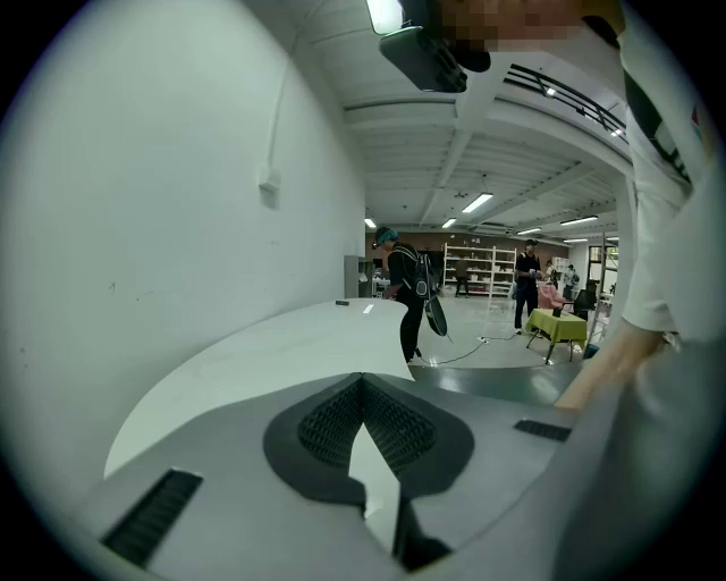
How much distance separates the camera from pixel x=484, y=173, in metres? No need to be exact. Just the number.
2.17
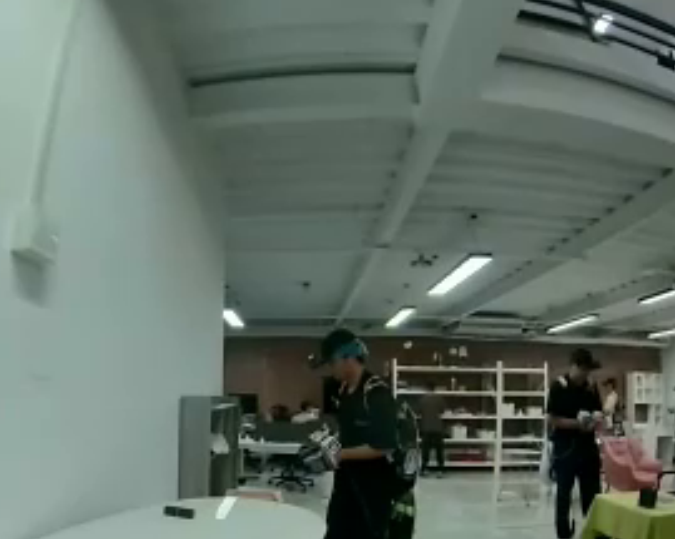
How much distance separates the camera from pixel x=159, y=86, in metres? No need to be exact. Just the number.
1.37
